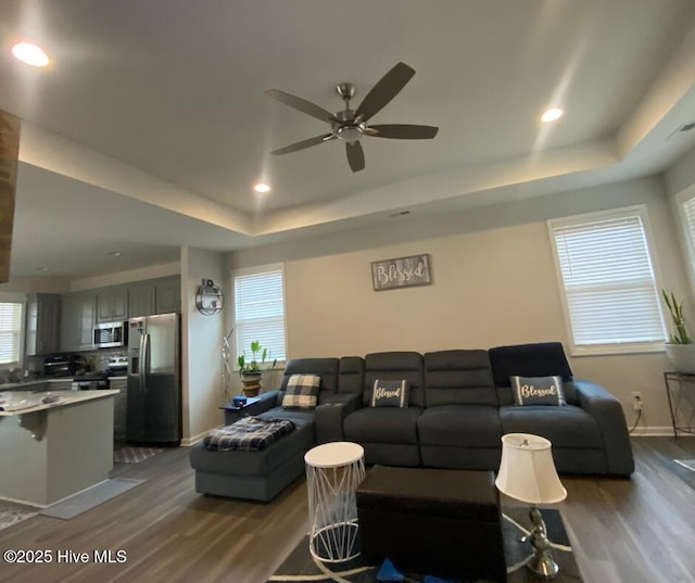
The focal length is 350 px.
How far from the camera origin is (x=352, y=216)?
13.8ft

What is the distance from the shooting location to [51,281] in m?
6.54

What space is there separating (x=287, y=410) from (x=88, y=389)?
3.42 metres

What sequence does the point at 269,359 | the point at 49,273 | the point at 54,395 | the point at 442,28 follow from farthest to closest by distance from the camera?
the point at 49,273 > the point at 269,359 > the point at 54,395 > the point at 442,28

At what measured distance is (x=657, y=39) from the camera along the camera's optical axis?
2145 millimetres

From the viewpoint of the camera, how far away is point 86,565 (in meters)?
2.16

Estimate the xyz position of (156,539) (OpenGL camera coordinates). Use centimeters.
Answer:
(-131, -171, -239)

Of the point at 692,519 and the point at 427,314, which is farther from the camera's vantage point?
the point at 427,314

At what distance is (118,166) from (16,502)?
10.2 feet

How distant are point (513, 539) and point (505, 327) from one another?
236 centimetres

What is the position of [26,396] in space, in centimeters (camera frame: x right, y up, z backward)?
(-335, -110, -361)

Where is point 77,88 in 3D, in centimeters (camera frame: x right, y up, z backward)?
(-169, 127, -217)

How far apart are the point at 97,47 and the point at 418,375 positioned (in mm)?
3685

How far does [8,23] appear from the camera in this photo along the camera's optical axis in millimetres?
1709

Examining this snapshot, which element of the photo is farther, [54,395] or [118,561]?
[54,395]

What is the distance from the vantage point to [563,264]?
388 cm

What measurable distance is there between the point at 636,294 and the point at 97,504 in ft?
18.1

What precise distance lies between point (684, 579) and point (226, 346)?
16.6 ft

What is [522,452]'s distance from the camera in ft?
5.51

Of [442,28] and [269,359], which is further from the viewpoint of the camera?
[269,359]

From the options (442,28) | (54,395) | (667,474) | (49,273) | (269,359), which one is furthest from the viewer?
(49,273)

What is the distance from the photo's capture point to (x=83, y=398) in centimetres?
329

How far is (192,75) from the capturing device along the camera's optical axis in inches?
84.7
